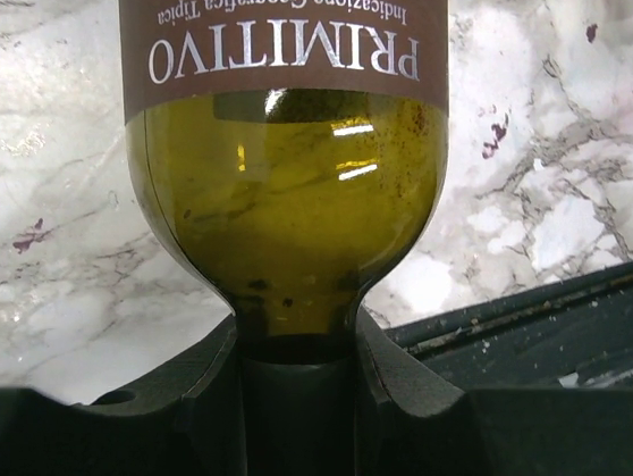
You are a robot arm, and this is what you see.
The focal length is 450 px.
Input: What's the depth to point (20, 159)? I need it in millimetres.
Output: 164 millimetres.
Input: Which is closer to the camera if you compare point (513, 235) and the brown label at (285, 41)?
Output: The brown label at (285, 41).
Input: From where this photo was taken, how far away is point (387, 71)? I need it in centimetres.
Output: 8.6 centimetres.
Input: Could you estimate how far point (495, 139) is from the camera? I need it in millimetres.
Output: 234 millimetres.
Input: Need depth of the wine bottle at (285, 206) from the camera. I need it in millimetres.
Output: 86 millimetres.
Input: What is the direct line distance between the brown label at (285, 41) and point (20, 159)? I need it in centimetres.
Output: 13.3 centimetres.
